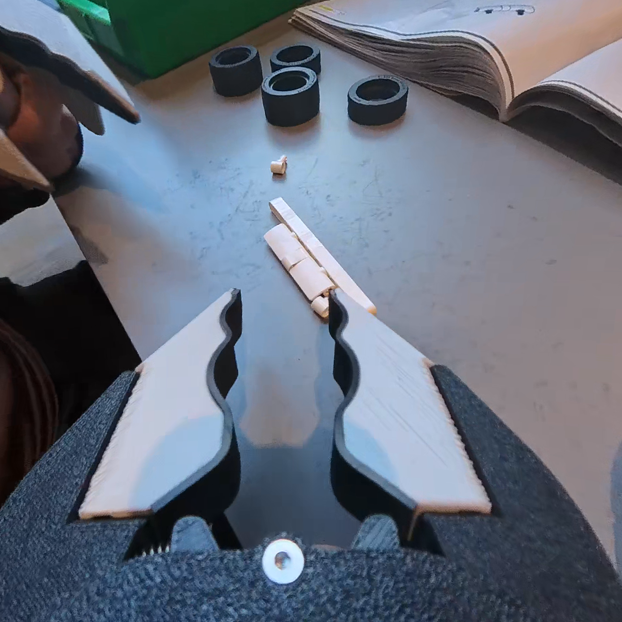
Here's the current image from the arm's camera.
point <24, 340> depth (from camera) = 277 mm
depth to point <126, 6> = 305 mm
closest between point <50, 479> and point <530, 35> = point <50, 479>
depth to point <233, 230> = 225 mm
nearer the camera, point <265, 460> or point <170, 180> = point <265, 460>
